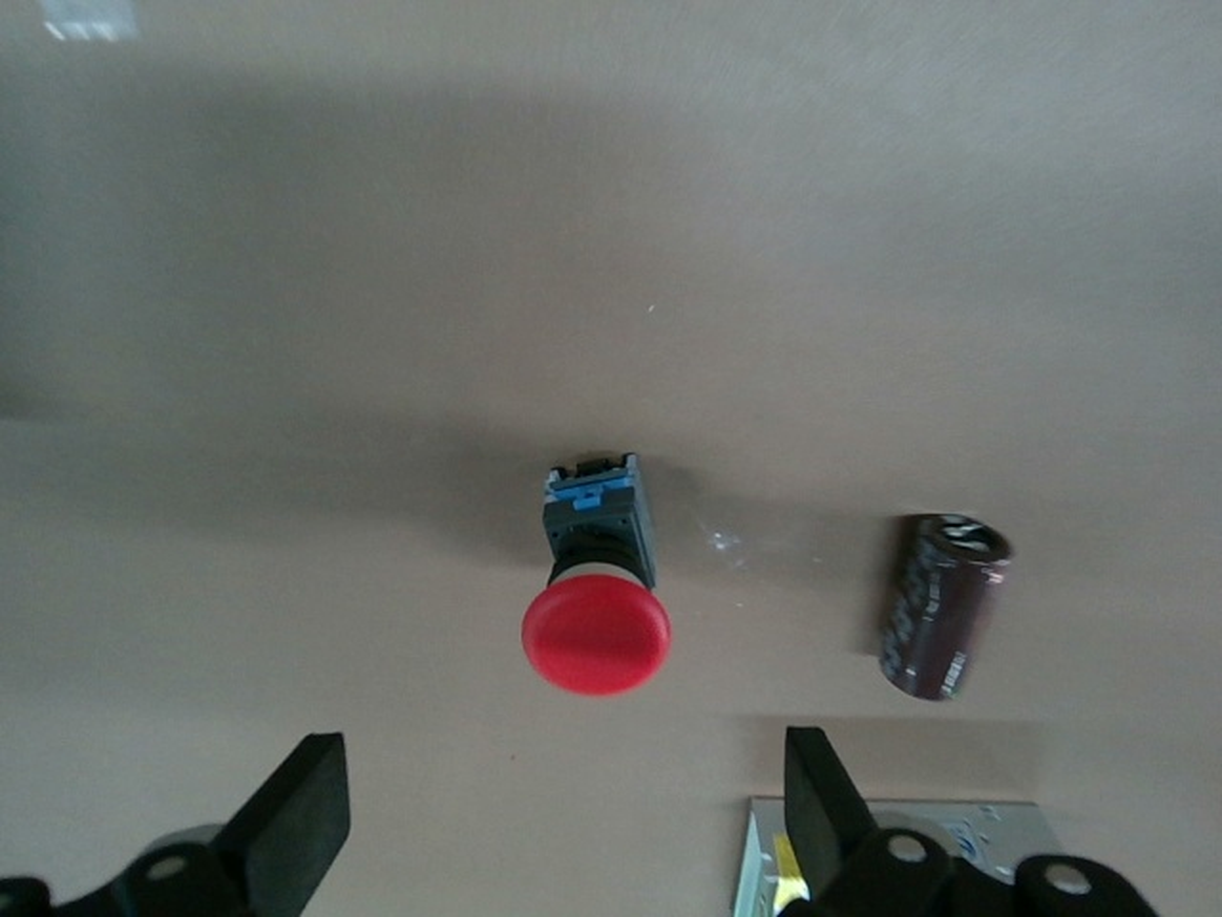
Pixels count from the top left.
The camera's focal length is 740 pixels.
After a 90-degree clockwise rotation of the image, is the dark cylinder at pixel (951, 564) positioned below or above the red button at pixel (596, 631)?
below
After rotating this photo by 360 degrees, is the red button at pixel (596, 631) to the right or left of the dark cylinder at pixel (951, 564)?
left
